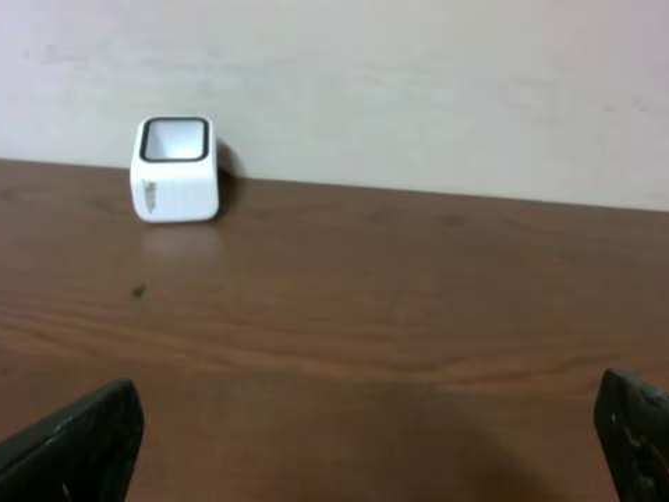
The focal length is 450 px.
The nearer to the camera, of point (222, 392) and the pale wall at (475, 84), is point (222, 392).
